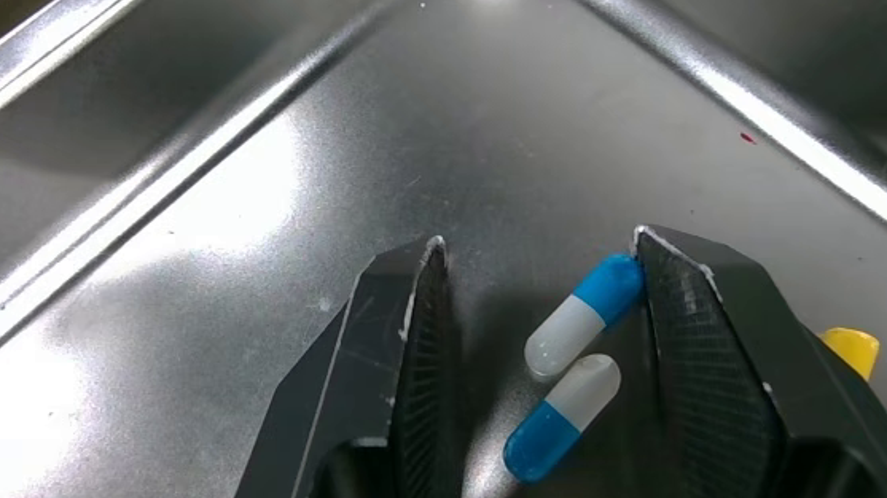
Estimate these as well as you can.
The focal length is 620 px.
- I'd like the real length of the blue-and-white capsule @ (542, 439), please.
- That's around 0.9 inches.
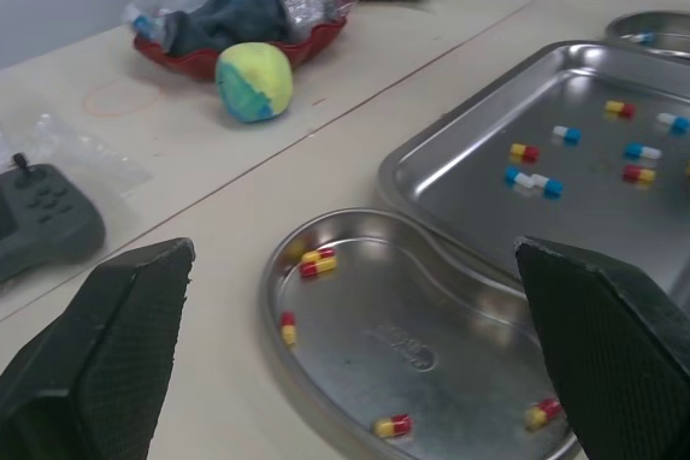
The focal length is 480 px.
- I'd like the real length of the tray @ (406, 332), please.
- That's around 6.8 inches.
